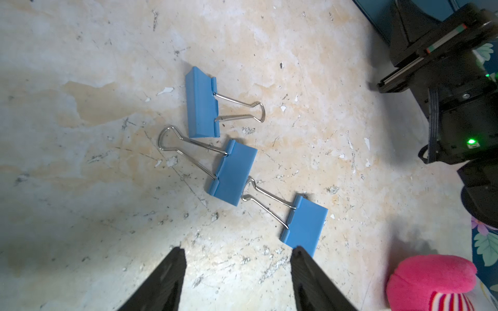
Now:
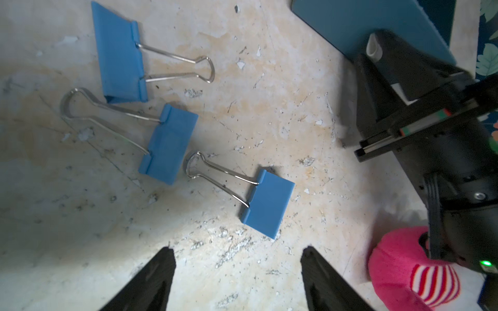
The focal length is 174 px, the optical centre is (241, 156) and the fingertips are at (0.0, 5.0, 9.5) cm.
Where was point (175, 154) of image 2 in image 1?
[239, 180]
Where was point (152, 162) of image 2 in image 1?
[219, 186]
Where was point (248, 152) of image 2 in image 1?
[287, 180]
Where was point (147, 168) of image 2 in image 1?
[215, 191]
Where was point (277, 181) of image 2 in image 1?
[312, 206]
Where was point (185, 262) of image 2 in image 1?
[235, 275]
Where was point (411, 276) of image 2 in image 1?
[430, 303]
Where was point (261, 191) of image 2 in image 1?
[298, 215]
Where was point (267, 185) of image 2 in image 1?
[304, 209]
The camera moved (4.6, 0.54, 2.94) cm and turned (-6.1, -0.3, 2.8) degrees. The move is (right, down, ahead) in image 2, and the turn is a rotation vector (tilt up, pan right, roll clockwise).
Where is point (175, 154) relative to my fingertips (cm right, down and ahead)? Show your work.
In image 1: (239, 180)
Lens distortion: small
Corrected for the turn = (239, 180) rotated by (6.1, 0.3, -2.8) degrees = (241, 161)
Shift in x = 241 - 175 = 66 px
Pixels from centre = 241 - 241 = 0 px
Depth = (focal length × move right - pixels from centre × move ahead) / shift = (174 × 4.6 - 0 × 2.94) / 66 = (800.4 - 0) / 66 = 800.4 / 66 = 12.1 cm
Right of the camera = (x - centre x) × depth / focal length = (175 - 241) × 12.1 / 174 = -4.6 cm
Down from the camera = (y - centre y) × depth / focal length = (154 - 156) × 12.1 / 174 = -0.1 cm
From the fingertips = (right, down, depth) - fingertips = (-4.6, -0.1, 12.1) - (0.0, 5.0, 9.5) = (-4.6, -5.1, 2.6) cm
Between the fingers? no
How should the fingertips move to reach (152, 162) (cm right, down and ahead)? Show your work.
In image 1: (219, 186)
Lens distortion: small
Corrected for the turn = (219, 186) rotated by (6.1, 0.3, -2.8) degrees = (221, 168)
Shift in x = 221 - 152 = 69 px
Pixels from centre = 221 - 241 = -20 px
Depth = (focal length × move right - pixels from centre × move ahead) / shift = (174 × 4.6 - (-20) × 2.94) / 69 = (800.4 - (-58.8)) / 69 = 859.2 / 69 = 12.5 cm
Right of the camera = (x - centre x) × depth / focal length = (152 - 241) × 12.5 / 174 = -6.4 cm
Down from the camera = (y - centre y) × depth / focal length = (162 - 156) × 12.5 / 174 = 0.4 cm
From the fingertips = (right, down, depth) - fingertips = (-6.4, 0.4, 12.5) - (0.0, 5.0, 9.5) = (-6.4, -4.6, 3.0) cm
Between the fingers? no
